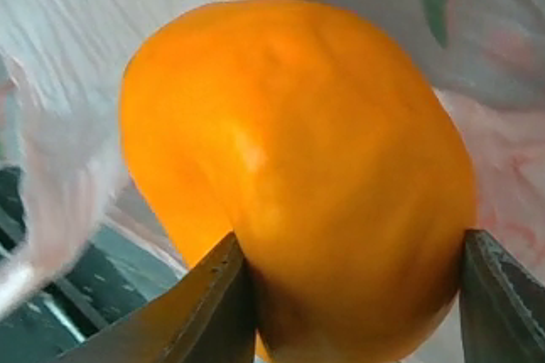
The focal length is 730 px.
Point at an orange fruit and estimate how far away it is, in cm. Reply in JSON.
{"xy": [294, 149], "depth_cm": 12.1}
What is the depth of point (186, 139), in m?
0.132
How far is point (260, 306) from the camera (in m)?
0.131
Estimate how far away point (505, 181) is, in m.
0.248
